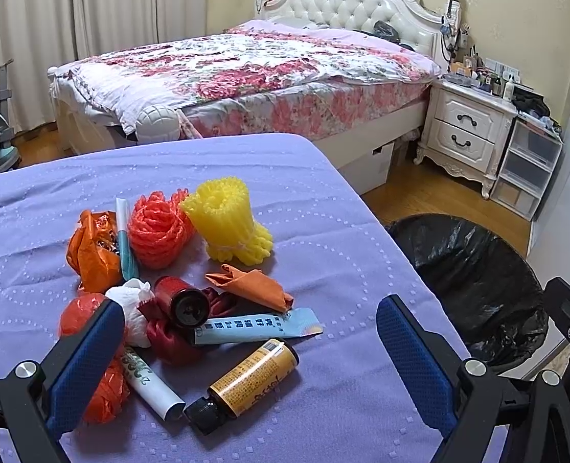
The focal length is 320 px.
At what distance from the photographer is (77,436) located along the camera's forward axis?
0.125m

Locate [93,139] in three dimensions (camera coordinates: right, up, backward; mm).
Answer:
(-747, 358, -1028)

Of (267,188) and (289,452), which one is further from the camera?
(267,188)

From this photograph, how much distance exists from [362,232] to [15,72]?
2.862 metres

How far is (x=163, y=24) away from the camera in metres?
2.350

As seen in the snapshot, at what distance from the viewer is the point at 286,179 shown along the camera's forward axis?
13.92 inches

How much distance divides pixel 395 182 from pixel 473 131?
1.831 feet

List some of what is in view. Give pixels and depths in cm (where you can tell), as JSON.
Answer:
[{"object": "brown bottle", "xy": [251, 378], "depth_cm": 15.5}, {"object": "orange foam net", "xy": [157, 233]}, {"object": "orange bag", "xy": [92, 251], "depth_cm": 19.5}, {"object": "bin", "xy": [471, 276], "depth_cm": 42.9}, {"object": "white tube", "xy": [151, 384], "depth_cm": 15.0}, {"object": "dark red can", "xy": [184, 307], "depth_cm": 15.7}]

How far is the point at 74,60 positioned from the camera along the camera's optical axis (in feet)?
6.241

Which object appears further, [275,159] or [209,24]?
[209,24]

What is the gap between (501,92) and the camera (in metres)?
1.408

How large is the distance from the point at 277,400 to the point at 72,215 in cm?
27.9

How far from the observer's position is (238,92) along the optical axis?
0.706 metres

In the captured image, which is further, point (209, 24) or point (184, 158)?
point (209, 24)

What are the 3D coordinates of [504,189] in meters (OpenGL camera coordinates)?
(1.296, 0.219, -1.500)

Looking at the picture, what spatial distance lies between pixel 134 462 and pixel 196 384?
0.064m

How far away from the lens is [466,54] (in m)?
1.540

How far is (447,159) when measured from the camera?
165.3 cm
